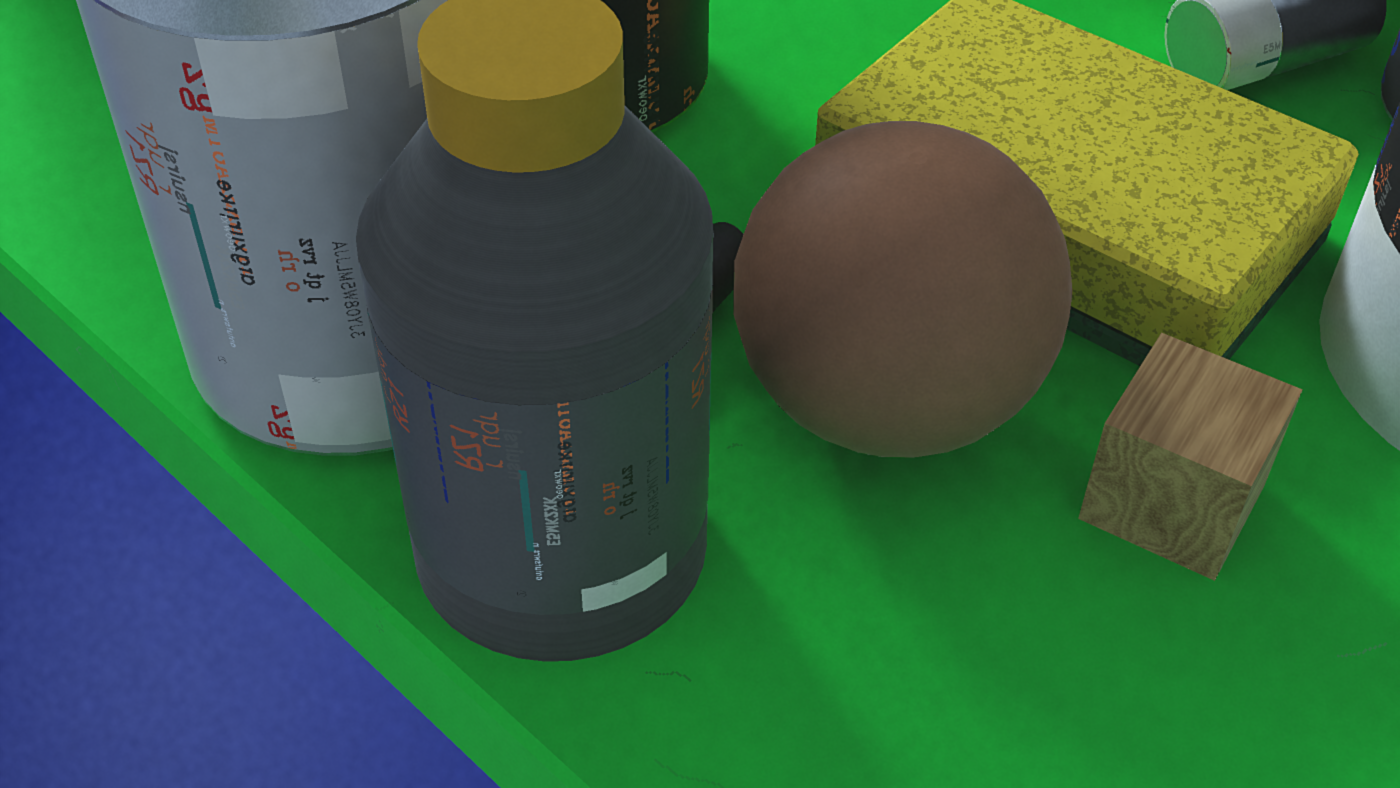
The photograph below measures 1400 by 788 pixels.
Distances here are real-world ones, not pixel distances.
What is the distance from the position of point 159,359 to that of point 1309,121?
0.29 metres

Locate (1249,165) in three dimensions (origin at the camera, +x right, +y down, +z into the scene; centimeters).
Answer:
(12.1, -5.0, 37.1)

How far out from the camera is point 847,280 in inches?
11.95

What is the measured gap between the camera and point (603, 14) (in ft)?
0.82

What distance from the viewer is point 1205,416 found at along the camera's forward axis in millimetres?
318

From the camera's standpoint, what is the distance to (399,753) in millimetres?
1194

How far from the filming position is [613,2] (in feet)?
1.25

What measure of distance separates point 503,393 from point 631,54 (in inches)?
6.17

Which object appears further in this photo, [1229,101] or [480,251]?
[1229,101]

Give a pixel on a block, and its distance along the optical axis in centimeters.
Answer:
(1187, 454), 31.2 centimeters

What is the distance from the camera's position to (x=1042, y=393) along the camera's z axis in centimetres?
36.1

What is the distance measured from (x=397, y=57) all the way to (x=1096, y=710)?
170 mm

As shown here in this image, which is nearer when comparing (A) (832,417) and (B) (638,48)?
(A) (832,417)

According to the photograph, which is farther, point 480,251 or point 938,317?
point 938,317

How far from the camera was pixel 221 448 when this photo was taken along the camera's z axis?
13.71 inches

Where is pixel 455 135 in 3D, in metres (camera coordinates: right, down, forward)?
(-0.036, -0.038, 0.244)

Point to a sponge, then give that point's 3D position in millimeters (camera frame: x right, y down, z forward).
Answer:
(1122, 168), at (93, -50, 370)

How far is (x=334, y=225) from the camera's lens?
0.978 ft

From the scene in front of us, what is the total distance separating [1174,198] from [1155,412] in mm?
65
